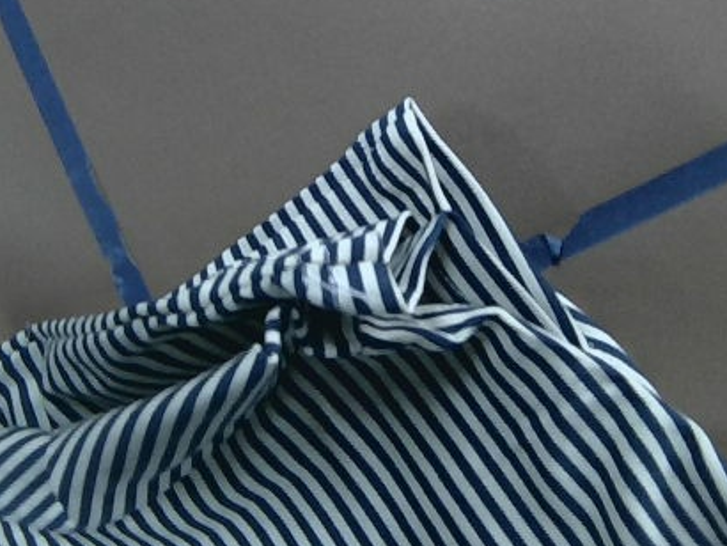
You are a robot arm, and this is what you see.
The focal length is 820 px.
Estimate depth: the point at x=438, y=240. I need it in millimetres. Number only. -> 228
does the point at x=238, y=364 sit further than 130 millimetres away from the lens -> Yes
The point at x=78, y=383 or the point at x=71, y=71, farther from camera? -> point at x=71, y=71
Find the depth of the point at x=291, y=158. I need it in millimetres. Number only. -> 258
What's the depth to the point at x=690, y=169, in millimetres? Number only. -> 229
